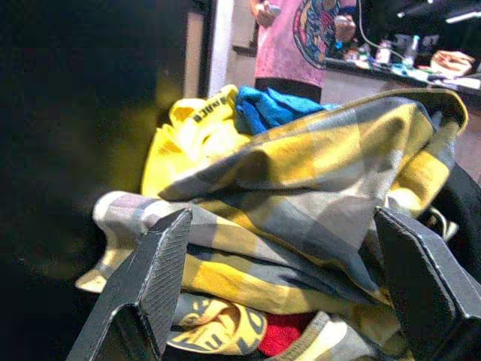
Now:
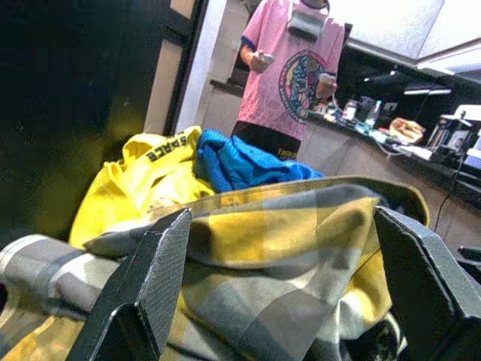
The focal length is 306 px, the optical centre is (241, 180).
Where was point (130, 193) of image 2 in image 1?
[185, 150]
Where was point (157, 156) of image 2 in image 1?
[201, 117]
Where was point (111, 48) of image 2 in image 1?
[149, 18]
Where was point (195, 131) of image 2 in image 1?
[232, 91]
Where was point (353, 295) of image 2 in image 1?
[399, 192]
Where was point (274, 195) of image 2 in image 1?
[317, 120]
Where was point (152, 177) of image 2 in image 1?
[201, 135]
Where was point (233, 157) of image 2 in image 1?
[271, 106]
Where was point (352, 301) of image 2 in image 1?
[399, 196]
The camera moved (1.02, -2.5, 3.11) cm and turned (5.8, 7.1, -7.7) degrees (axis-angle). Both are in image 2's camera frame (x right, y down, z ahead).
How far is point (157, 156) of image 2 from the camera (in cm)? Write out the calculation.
Same point in image 1: (201, 117)
Lens distortion: small
Corrected for the turn = (201, 117) rotated by (-5.8, -7.1, 7.7) degrees = (170, 140)
Disparity in y = 140 - 156 = -16 px
Pixels from centre = 140 - 180 = -40 px
Depth = (focal length * move down - pixels from centre * move ahead) / disparity = (306 * (-2.5) - (-40) * 3.11) / (-16) = (-765 - (-124.4)) / (-16) = -640.6 / (-16) = 40.0 cm
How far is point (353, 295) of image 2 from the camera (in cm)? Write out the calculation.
Same point in image 1: (399, 192)
Lens distortion: small
Corrected for the turn = (399, 192) rotated by (-5.8, -7.1, 7.7) degrees = (350, 240)
Disparity in y = 240 - 295 = -55 px
Pixels from centre = 240 - 180 = 60 px
Depth = (focal length * move down - pixels from centre * move ahead) / disparity = (306 * (-2.5) - 60 * 3.11) / (-55) = (-765 - 186.6) / (-55) = -951.6 / (-55) = 17.3 cm
